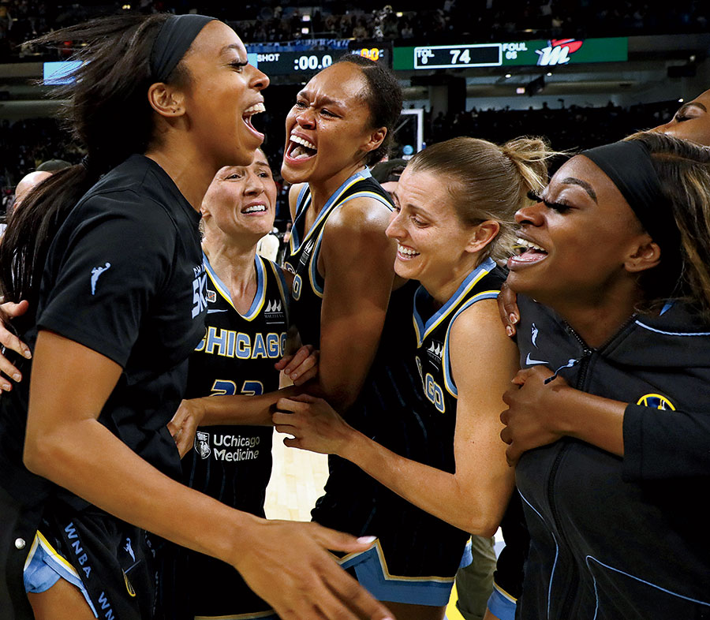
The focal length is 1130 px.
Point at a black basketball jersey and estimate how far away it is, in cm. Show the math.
Location: (237, 372)
Edge pixels: (225, 502), (255, 256)
Size in the image = sqrt((255 - 225)**2 + (502 - 256)**2) = 248 px
Physical size ~ 48.0 cm
Depth = focal length * physical size / size in the image = 1130 * 48.0 / 248 = 218.7 cm
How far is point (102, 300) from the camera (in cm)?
140.7
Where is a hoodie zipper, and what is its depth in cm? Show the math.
Location: (559, 456)
Edge pixels: (557, 617), (585, 342)
Size in the image = sqrt((585 - 557)**2 + (617 - 342)**2) = 276 px
Physical size ~ 39.9 cm
Depth = focal length * physical size / size in the image = 1130 * 39.9 / 276 = 163.4 cm
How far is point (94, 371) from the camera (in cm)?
139.8
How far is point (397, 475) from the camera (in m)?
1.922
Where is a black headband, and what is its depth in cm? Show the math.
Location: (639, 188)
Edge pixels: (610, 144), (678, 248)
Size in the image = sqrt((678 - 610)**2 + (248 - 144)**2) = 124 px
Physical size ~ 17.7 cm
Depth = focal length * physical size / size in the image = 1130 * 17.7 / 124 = 161.3 cm
